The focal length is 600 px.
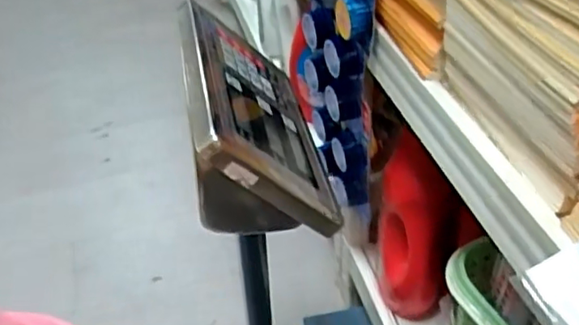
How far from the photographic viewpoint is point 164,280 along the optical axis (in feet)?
4.154

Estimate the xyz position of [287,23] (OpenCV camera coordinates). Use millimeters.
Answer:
(-7, -324, 1393)

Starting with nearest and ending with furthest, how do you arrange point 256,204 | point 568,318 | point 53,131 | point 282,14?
point 568,318, point 256,204, point 282,14, point 53,131

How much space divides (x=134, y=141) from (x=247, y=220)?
117.7 centimetres

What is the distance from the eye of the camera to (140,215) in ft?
4.620

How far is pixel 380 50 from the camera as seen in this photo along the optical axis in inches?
27.01

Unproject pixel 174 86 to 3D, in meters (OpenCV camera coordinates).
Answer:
(-0.330, -0.217, 1.700)

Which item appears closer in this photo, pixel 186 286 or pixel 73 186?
pixel 186 286

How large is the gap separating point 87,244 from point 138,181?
0.210m

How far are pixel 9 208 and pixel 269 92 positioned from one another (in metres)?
1.155

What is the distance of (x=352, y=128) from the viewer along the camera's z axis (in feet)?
2.890

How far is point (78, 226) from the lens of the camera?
1.407 meters

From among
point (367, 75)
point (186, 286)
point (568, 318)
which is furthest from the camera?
point (186, 286)

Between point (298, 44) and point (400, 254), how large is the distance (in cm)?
52.4

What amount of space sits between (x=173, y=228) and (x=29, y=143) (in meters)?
0.621

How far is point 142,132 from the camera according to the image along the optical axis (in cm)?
161.0

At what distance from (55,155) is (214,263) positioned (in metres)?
0.674

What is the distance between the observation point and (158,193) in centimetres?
145.8

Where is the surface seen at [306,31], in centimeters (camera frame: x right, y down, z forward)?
(2.3, -18.2, 83.4)

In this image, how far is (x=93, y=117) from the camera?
182.8 centimetres

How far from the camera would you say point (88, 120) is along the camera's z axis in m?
1.827

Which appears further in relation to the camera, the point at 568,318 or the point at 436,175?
the point at 436,175

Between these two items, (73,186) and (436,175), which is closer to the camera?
(436,175)
